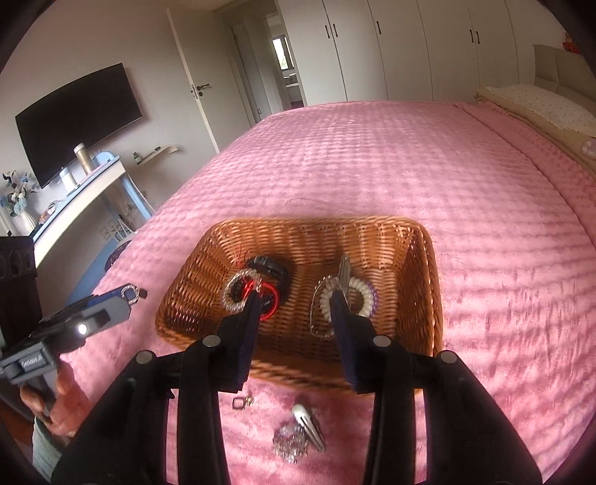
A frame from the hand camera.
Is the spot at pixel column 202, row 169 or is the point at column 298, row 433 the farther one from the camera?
the spot at pixel column 202, row 169
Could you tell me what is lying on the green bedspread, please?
The bedspread is actually pink.
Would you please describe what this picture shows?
Black gripper fingers are held over a bed where a woven basket holds bracelets and other accessories, with a few shiny items lying in front of it and a screen, a desk and white cupboards in the background.
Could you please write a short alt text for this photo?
A gripper reaches toward a basket of small accessories in a bedroom.
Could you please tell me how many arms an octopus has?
An octopus has eight arms.
